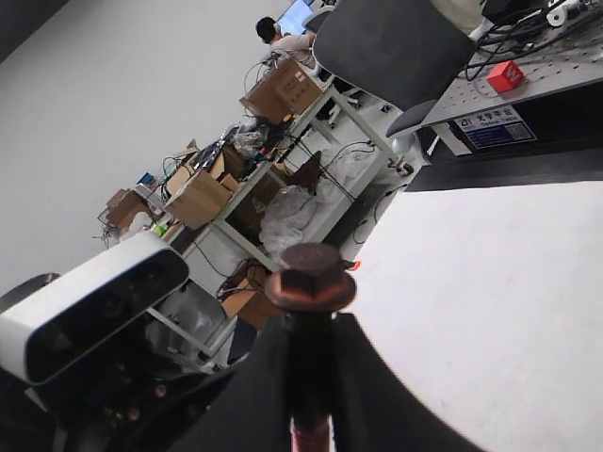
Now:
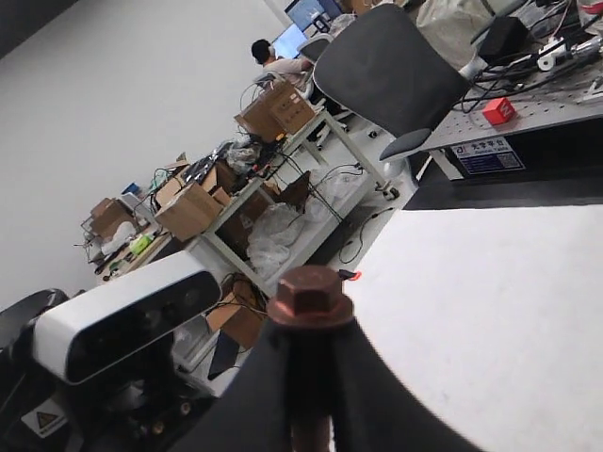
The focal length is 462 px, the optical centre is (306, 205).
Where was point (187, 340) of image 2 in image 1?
[207, 326]
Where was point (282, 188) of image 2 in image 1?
[293, 170]
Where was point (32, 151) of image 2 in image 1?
[43, 145]
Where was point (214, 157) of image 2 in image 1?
[221, 143]
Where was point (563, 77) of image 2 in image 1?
[577, 33]
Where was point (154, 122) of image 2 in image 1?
[161, 110]
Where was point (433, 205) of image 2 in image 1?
[437, 185]
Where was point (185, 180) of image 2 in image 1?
[193, 168]
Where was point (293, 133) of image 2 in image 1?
[300, 113]
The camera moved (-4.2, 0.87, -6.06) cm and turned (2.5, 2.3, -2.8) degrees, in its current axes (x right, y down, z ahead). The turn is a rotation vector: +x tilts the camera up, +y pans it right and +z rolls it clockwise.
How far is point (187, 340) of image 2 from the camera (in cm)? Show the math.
Same point in image 1: (207, 326)
Lens distortion: small
Without the rotation = (207, 326) rotated by (-2.5, -2.3, 2.8) degrees = (180, 344)
Shift in x = 180 - 187 = -7 px, too small to triangulate
Depth by eye: about 346.5 cm
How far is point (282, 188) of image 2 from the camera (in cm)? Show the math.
Same point in image 1: (293, 170)
Lens distortion: small
Without the rotation = (293, 170) rotated by (-2.5, -2.3, 2.8) degrees = (276, 189)
Shift in x = 276 - 282 = -6 px, too small to triangulate
Depth by eye: about 361.4 cm
